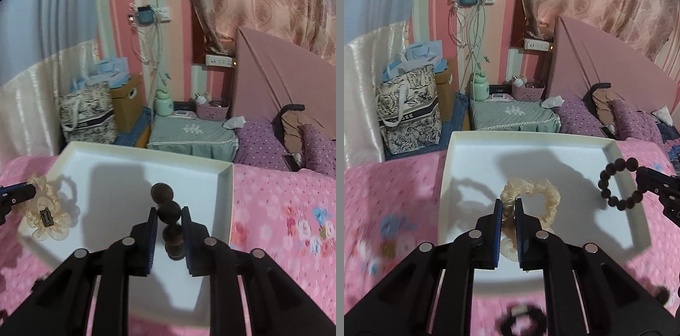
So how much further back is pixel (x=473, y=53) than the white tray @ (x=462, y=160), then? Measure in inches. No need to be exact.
by 17 inches

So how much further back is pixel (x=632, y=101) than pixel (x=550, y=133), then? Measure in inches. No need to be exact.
by 29 inches

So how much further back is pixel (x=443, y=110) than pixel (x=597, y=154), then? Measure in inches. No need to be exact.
by 14 inches

